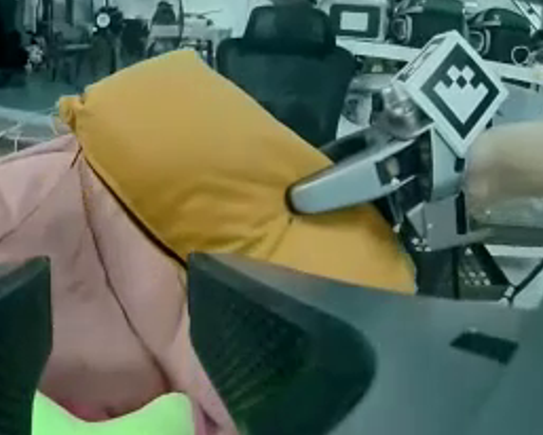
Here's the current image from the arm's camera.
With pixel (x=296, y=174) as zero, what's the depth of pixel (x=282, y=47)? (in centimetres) 83.1 cm
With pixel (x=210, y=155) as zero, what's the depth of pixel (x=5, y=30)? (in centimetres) 215.7 cm
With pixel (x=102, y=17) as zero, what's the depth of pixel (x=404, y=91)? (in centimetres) -89.7 cm
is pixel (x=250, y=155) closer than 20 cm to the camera no
